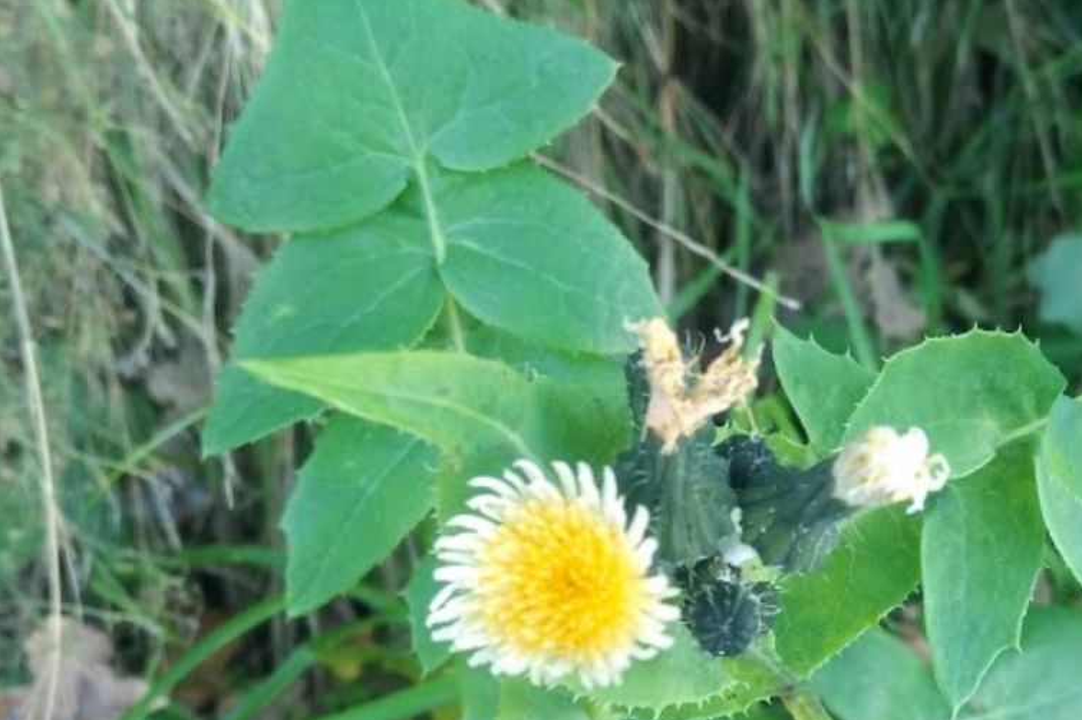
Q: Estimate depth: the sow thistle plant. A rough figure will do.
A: 22 cm
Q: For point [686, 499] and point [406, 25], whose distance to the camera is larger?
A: Point [406, 25]
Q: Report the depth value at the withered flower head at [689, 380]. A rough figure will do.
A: 22 cm
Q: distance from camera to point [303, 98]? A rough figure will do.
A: 26 cm
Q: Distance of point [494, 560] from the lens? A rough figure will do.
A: 22 cm
